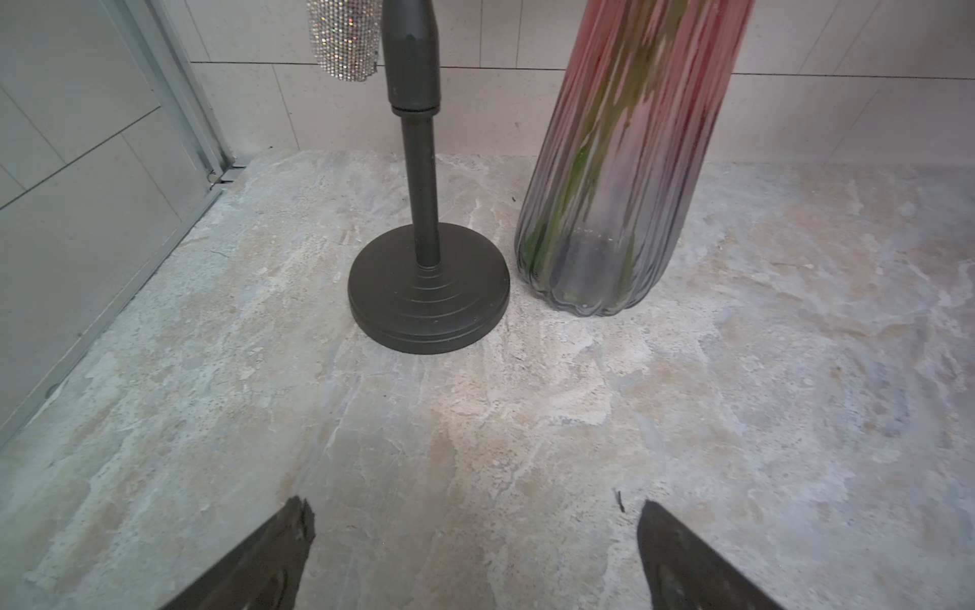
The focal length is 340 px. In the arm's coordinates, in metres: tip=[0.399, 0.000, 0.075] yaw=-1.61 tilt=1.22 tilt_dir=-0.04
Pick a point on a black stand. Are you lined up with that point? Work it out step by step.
Black stand: pixel (428, 285)
Going straight down, the gripper lands at: (478, 552)
Offset right in the image ≈ -0.034 m
Offset up in the image ≈ 0.137 m
Image right, in the arm's axes = (cos(yaw), sin(yaw)) = (cos(-1.61), sin(-1.61)) = (-0.039, -0.999)
Image up, in the arm's axes = (-sin(yaw), cos(yaw)) = (0.999, -0.039)
Move = offset right · image right + offset up · image up = -0.034 · (-0.039, -0.999) + 0.137 · (0.999, -0.039) = (0.138, 0.029) m
New position = tip + move = (0.399, 0.000) + (0.138, 0.029) = (0.537, 0.029) m
Length of the move = √(0.138² + 0.029²) = 0.141 m
Lined up (within 0.02 m)? 0.141 ≥ 0.02, so no
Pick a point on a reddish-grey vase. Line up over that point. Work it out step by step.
Reddish-grey vase: pixel (606, 210)
Going straight down, the gripper lands at: (478, 552)
Offset right in the image ≈ 0.070 m
Offset up in the image ≈ 0.139 m
Image right, in the arm's axes = (cos(yaw), sin(yaw)) = (cos(-1.61), sin(-1.61)) = (-0.039, -0.999)
Image up, in the arm's axes = (-sin(yaw), cos(yaw)) = (0.999, -0.039)
Move = offset right · image right + offset up · image up = 0.070 · (-0.039, -0.999) + 0.139 · (0.999, -0.039) = (0.136, -0.075) m
New position = tip + move = (0.399, 0.000) + (0.136, -0.075) = (0.535, -0.075) m
Length of the move = √(0.136² + (-0.075)²) = 0.155 m
Lined up already (within 0.02 m)? 0.155 ≥ 0.02, so no
